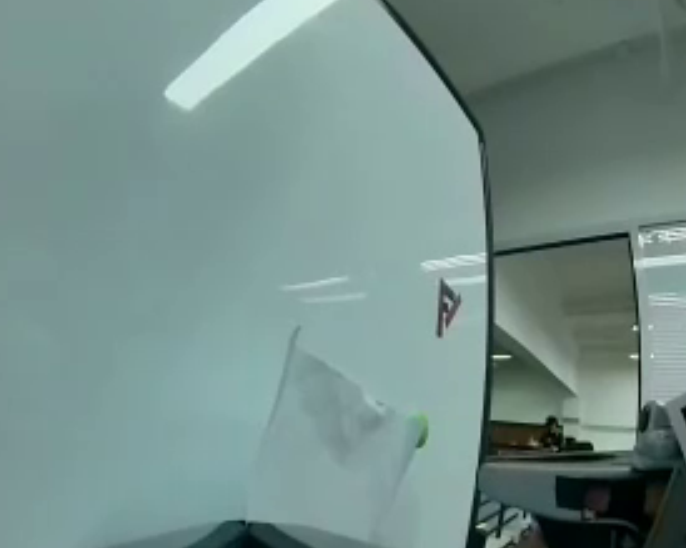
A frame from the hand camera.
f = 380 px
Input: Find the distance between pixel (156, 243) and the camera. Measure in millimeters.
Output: From the viewpoint of this photo, pixel (156, 243) is 147 millimeters away.
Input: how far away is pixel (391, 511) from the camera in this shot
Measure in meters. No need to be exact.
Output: Measured from the camera, pixel (391, 511) is 0.27 meters away.
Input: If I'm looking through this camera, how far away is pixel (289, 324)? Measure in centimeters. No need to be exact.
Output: The distance from the camera to pixel (289, 324) is 20 centimeters.
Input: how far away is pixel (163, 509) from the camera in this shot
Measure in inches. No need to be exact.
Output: The distance between the lens and pixel (163, 509) is 5 inches.
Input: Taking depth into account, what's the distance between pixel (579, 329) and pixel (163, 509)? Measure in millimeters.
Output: Pixel (579, 329) and pixel (163, 509) are 3062 millimeters apart.
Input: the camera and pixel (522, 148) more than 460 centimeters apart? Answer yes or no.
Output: No
